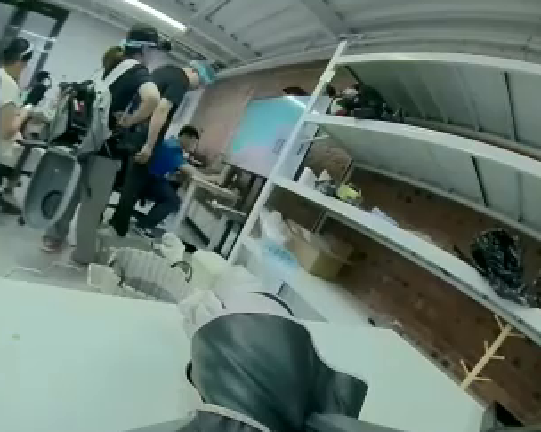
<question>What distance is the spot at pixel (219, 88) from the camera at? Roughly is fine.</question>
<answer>4.7m.</answer>
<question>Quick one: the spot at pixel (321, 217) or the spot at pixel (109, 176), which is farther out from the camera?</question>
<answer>The spot at pixel (321, 217).</answer>
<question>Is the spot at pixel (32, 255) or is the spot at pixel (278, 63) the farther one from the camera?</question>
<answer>The spot at pixel (278, 63).</answer>
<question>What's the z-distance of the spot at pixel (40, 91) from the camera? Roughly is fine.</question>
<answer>2.0m.</answer>
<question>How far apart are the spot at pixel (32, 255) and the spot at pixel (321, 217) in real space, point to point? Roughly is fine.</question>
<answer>2.0m.</answer>
